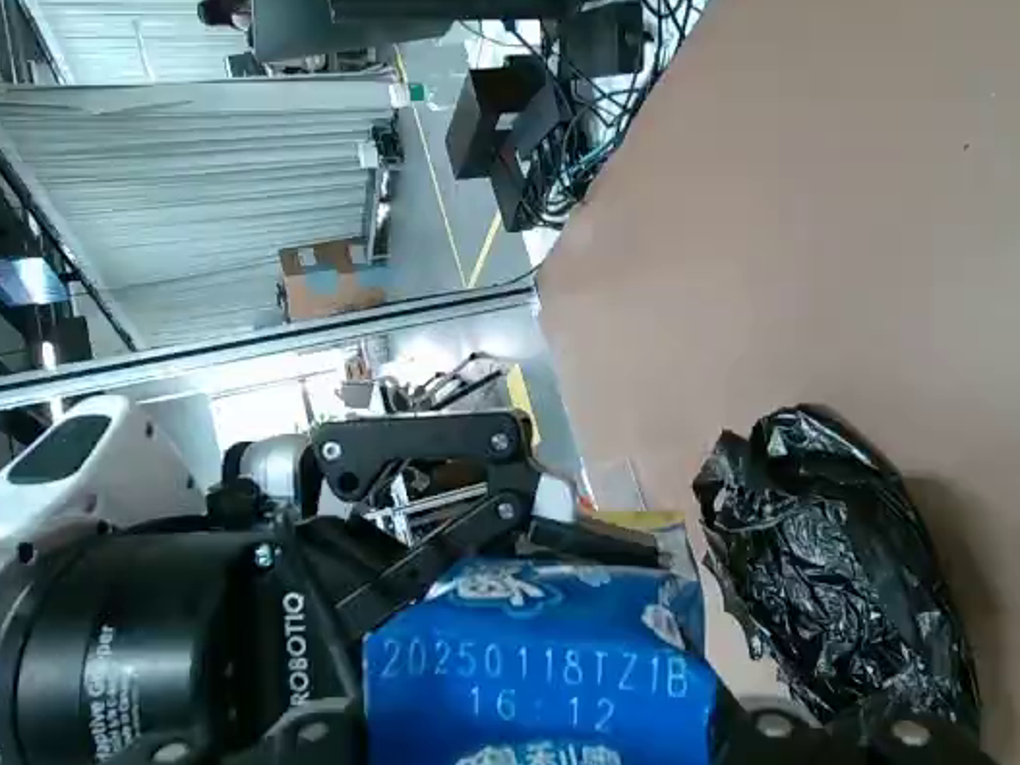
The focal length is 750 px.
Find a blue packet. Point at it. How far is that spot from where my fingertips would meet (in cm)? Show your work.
Where the fingertips would meet: at (554, 645), depth ≈ 15.6 cm
Blue packet: at (542, 694), depth ≈ 11.8 cm
Forward = object depth - fingertip depth = 11.8 - 15.6 = -3.8 cm
Right of the fingertips ≈ 0.0 cm
Down from the fingertips ≈ -0.5 cm
Total distance = √(forward² + right² + down²) = √((-3.8)² + 0.0² + (-0.5)²) = 3.8 cm
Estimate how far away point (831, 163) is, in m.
0.673
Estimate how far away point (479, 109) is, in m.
1.183
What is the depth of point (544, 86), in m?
1.120
